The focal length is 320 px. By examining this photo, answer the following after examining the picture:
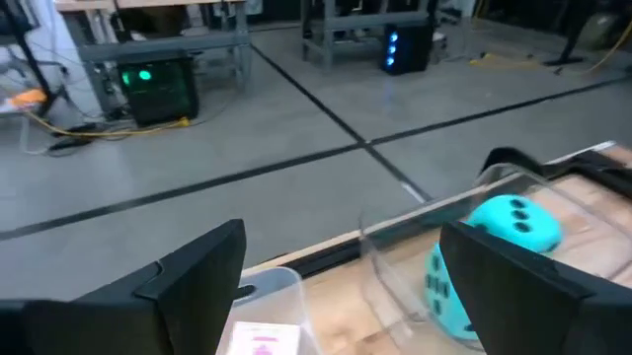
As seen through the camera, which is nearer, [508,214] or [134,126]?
[508,214]

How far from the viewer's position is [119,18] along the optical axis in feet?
8.180

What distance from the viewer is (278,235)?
1.618 meters

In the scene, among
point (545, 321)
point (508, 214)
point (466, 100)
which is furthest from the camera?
point (466, 100)

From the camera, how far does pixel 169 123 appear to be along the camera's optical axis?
2.597 m

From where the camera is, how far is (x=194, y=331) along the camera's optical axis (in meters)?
0.071

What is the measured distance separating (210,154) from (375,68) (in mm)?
2433

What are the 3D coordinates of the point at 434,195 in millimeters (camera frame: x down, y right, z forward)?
(88, 686, 1890)

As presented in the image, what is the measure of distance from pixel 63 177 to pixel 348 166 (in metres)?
1.792

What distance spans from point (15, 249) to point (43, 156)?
0.925m

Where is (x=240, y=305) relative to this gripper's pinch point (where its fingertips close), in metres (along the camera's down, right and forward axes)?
(0.107, -0.088, 0.212)

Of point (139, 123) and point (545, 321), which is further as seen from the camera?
point (139, 123)

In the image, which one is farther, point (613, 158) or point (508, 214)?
point (613, 158)

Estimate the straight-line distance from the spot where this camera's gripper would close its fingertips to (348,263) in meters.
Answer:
0.327

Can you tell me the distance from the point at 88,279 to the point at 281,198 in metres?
0.979

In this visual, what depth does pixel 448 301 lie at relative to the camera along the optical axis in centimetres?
32.2

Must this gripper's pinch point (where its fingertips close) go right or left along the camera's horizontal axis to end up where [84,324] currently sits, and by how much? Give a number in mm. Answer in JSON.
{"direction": "left", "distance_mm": 41}

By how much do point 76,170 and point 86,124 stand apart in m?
0.665

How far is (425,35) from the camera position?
3.518m

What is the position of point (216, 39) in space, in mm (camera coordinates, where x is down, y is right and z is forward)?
(-1197, -859, 2697)

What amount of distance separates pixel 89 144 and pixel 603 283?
9.312 feet

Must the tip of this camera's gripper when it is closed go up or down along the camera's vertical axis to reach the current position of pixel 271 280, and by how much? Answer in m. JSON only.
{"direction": "down", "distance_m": 0.081}

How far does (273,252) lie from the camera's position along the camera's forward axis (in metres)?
1.526

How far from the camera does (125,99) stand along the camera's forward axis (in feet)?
7.954

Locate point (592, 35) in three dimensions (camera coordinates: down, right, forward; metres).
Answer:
(-1.863, 3.508, 4.038)

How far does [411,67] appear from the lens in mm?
3709

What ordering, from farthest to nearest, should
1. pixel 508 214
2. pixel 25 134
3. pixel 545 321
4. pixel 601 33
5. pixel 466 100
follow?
1. pixel 601 33
2. pixel 466 100
3. pixel 25 134
4. pixel 508 214
5. pixel 545 321
